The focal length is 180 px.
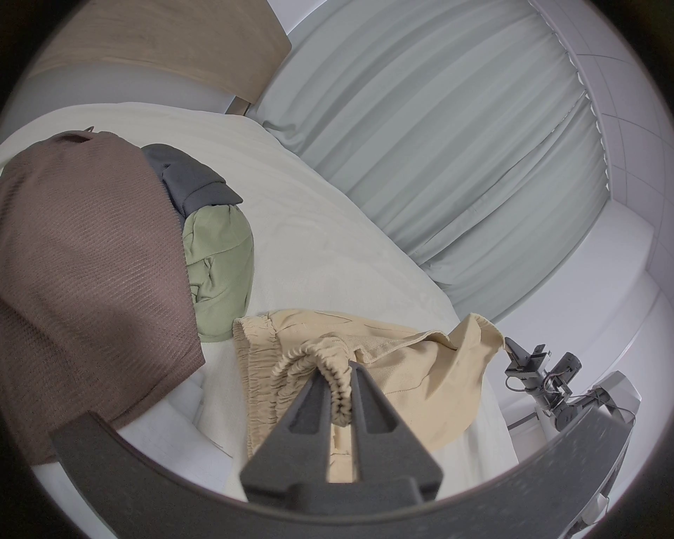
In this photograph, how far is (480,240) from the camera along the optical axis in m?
1.118

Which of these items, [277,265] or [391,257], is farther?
[391,257]

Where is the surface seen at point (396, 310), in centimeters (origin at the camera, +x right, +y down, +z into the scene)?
(14.6, 9.8, 42.6)

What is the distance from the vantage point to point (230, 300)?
14.2 centimetres

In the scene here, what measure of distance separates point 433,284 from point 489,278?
0.628 metres

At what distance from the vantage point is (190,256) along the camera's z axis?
12.2 centimetres

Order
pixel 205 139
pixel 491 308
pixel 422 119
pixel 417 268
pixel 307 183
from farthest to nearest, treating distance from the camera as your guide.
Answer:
pixel 491 308 > pixel 417 268 > pixel 422 119 > pixel 307 183 > pixel 205 139

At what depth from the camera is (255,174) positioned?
1.207 ft

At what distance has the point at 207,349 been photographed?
122 mm

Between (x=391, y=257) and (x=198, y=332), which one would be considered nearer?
(x=198, y=332)

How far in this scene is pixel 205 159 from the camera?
10.28 inches

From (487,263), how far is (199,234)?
1.723 meters

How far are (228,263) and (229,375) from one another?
0.096m

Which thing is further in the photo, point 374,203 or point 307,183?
point 374,203

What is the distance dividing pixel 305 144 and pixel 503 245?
1.588 m

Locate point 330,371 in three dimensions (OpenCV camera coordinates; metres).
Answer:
(-0.003, 0.043, 0.072)

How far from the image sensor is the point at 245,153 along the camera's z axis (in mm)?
408

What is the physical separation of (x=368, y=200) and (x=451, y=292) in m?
1.092

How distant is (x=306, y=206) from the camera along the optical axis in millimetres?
461

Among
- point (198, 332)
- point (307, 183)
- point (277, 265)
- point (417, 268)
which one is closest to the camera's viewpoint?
point (198, 332)

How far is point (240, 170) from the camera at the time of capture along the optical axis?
0.331m

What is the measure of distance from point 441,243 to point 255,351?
52.47 inches

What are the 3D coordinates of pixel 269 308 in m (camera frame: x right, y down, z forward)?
(-0.075, 0.042, 0.192)
